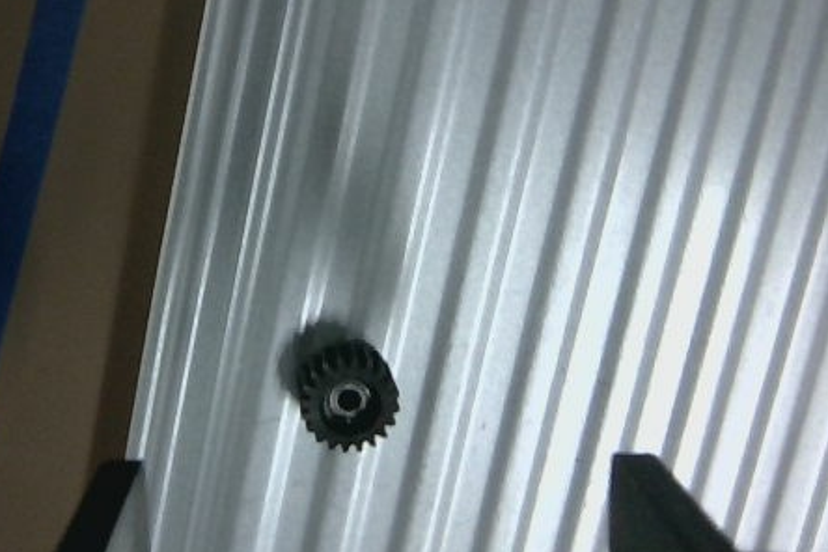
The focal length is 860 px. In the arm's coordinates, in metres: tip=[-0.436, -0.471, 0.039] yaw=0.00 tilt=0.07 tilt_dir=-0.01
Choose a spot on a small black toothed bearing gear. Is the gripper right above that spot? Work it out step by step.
Small black toothed bearing gear: pixel (345, 379)
Going straight down, the gripper lands at: (359, 440)
Gap right in the image ≈ -0.003 m
Gap up in the image ≈ 0.013 m
Image right, in the arm's axes = (cos(yaw), sin(yaw)) = (cos(0.00), sin(0.00)) = (1.000, 0.000)
Image up, in the arm's axes = (-sin(yaw), cos(yaw)) = (0.000, 1.000)
Move = gap right × image right + gap up × image up = -0.003 × (1.000, 0.000) + 0.013 × (0.000, 1.000) = (-0.003, 0.013) m
New position = tip + move = (-0.436, -0.471) + (-0.003, 0.013) = (-0.439, -0.458) m
Length of the move = √((-0.003)² + 0.013²) = 0.013 m
Lined up (within 0.02 m)? 0.013 < 0.02, so yes
